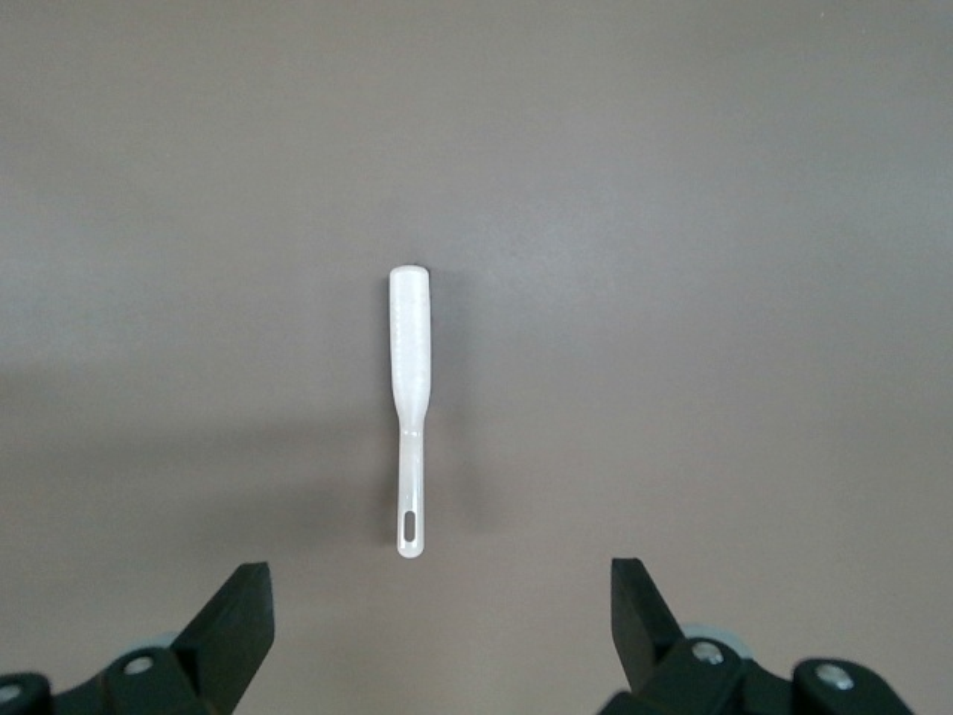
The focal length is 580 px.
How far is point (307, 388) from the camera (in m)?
0.605
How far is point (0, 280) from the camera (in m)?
0.581
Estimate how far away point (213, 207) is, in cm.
58.8
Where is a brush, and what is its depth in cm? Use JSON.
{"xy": [410, 374], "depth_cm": 56.2}
